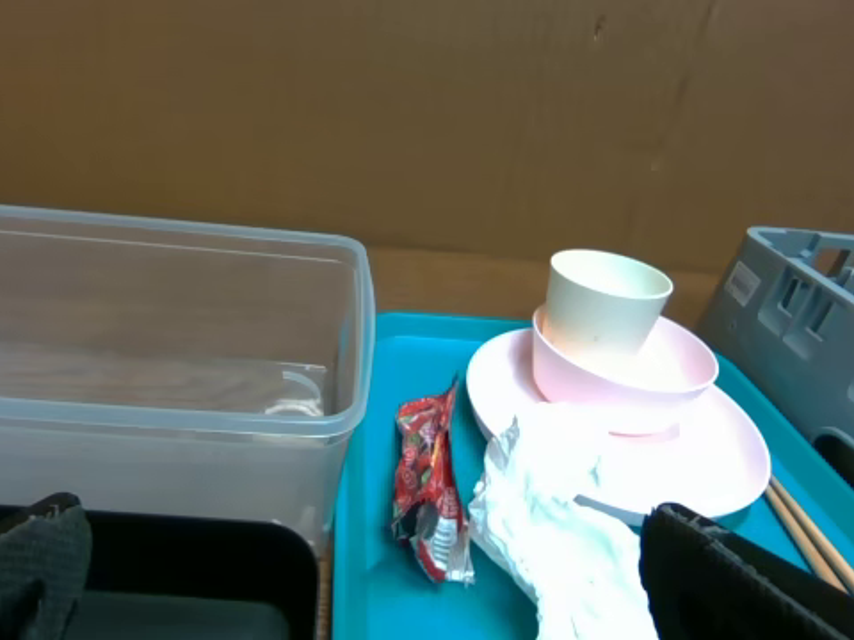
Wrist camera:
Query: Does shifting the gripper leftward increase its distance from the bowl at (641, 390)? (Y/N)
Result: Y.
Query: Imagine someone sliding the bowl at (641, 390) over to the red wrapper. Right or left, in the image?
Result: Left.
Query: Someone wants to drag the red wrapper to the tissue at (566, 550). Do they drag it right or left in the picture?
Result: Right.
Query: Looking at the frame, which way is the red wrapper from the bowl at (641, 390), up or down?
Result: Down.
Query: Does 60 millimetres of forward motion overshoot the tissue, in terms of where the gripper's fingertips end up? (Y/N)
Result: N.
